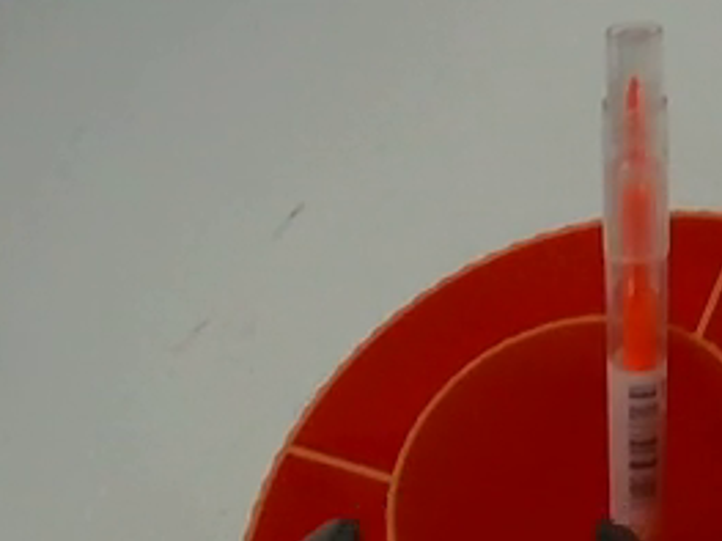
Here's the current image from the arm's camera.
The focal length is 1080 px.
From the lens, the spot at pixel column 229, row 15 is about 52.9cm away.
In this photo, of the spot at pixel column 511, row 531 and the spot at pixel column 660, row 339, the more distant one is the spot at pixel column 511, row 531.
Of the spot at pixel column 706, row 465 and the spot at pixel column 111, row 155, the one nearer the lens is the spot at pixel column 706, row 465.
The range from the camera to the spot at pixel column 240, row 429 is 36.2cm.
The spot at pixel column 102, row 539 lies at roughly 35.7cm from the camera.
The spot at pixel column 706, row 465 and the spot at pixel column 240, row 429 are 21.2cm apart.
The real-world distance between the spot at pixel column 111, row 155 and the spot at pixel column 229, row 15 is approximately 8.9cm.
